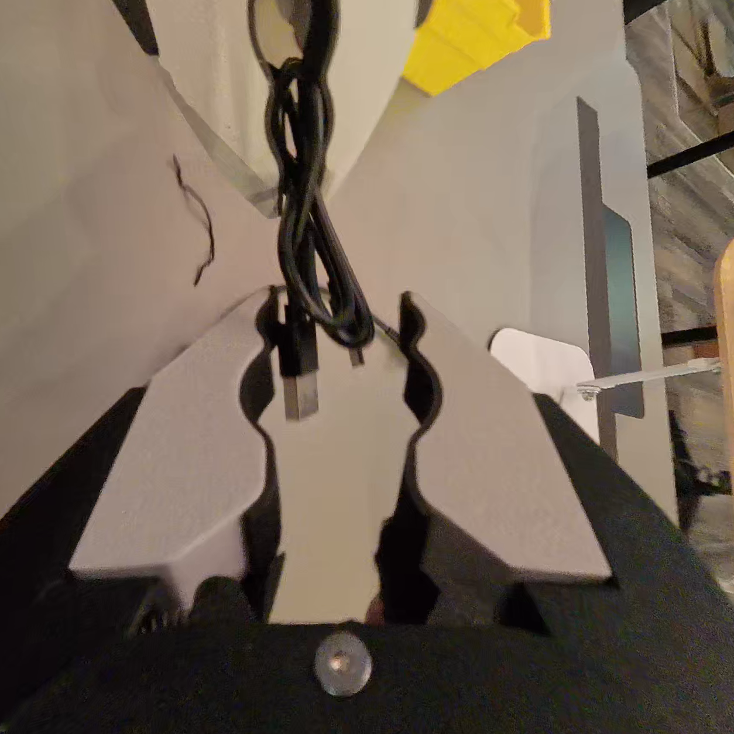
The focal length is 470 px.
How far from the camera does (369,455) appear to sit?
1.063 feet

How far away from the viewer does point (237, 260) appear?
27.6cm

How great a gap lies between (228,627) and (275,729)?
0.011 meters

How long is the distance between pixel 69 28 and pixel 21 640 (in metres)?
0.296

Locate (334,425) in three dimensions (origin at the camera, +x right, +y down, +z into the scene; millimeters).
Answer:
(-24, 37, 308)

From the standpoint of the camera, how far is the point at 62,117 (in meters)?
0.223

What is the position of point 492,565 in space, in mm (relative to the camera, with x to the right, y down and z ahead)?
(16, 27, 66)

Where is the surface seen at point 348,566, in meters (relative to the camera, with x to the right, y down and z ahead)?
(-0.014, 0.124, 0.303)

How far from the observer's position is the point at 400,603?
32.1 cm

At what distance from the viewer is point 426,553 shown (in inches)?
2.96

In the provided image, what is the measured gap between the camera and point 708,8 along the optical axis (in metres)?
3.545

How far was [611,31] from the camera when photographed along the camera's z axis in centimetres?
67.9

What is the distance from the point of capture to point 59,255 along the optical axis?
21.7 centimetres

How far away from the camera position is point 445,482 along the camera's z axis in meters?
0.076
